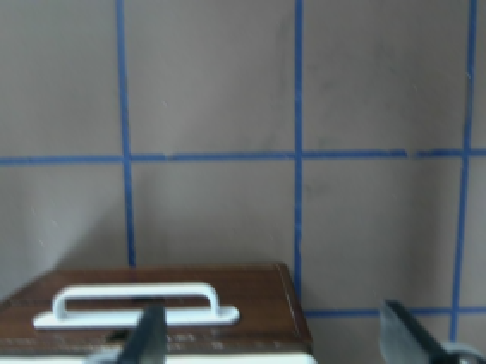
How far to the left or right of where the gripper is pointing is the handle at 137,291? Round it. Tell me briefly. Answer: 5 in left, more or less.
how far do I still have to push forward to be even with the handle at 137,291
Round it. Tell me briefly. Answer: 8 in along the approach axis.
